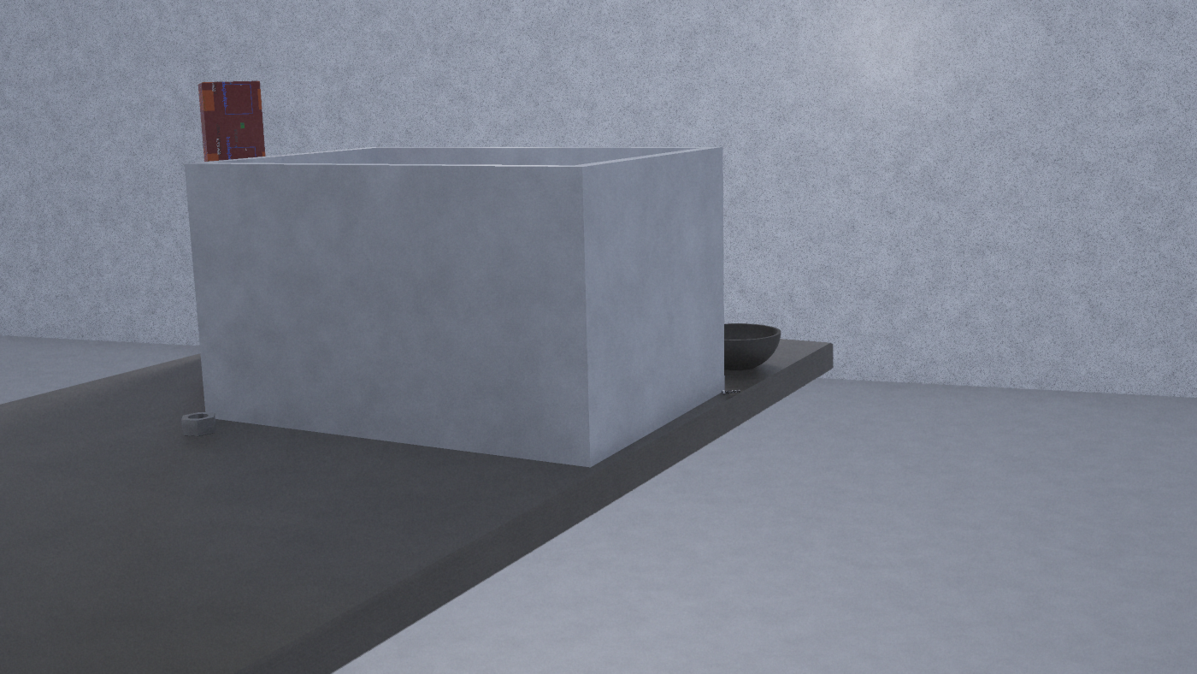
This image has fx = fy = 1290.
Comparing point <272, 13> with point <243, 403>, the object at greater depth is point <272, 13>.
Measured in 3D, the distance from point <659, 286> to point <243, 403> is 37 centimetres.
Point <911, 174> is at a depth of 411 centimetres.
The range offset of point <1020, 87> beyond the bowl at <748, 349> is 272 centimetres.
The range from the camera to point <659, 286> is 104 centimetres.
For point <1164, 487> versus point <895, 433>, the deeper object is point <895, 433>.
Measured point to point, the bowl at <748, 349> and point <1164, 487> are 226 centimetres apart.
